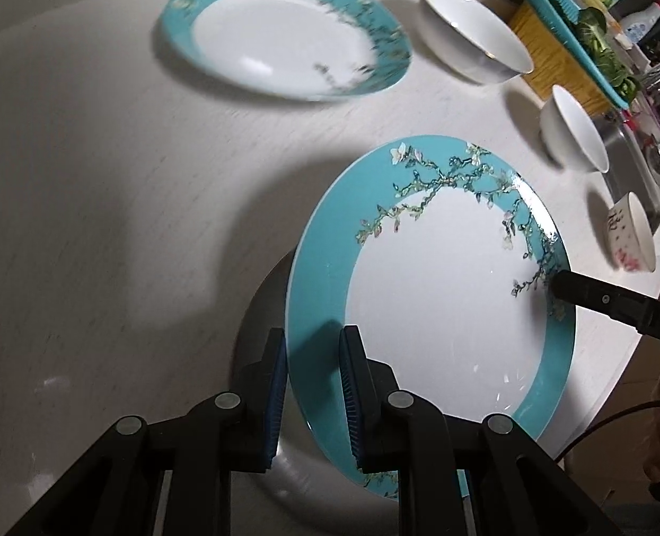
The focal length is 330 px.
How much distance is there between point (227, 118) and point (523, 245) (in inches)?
8.01

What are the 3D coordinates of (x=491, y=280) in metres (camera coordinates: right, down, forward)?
(0.086, 0.007, 0.161)

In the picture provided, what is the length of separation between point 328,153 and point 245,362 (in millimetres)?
142

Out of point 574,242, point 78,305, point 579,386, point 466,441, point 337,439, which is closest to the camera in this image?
point 466,441

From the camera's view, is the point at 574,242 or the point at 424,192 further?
the point at 574,242

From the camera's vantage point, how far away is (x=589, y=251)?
0.299 metres

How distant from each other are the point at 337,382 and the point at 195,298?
89 mm

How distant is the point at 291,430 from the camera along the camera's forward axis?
0.158 m

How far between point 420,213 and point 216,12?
254 millimetres

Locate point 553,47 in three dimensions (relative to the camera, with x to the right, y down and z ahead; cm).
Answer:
(32.0, -30.3, 30.3)

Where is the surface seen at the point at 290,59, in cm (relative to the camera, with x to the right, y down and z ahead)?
(-3.0, -17.0, 22.7)

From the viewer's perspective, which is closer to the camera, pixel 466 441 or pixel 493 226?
pixel 466 441

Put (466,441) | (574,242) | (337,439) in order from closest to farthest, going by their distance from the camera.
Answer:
1. (466,441)
2. (337,439)
3. (574,242)

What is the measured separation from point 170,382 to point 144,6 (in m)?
0.328

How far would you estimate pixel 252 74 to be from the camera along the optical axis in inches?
8.32

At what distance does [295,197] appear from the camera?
0.194 m

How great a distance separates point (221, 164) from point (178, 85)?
0.080m

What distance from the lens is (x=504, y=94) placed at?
1.076 feet

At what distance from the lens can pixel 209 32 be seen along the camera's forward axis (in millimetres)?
211

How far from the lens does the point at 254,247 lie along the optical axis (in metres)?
0.178

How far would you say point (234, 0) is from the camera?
222mm

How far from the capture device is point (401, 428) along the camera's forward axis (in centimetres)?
6.9

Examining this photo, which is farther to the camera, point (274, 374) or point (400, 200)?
point (400, 200)
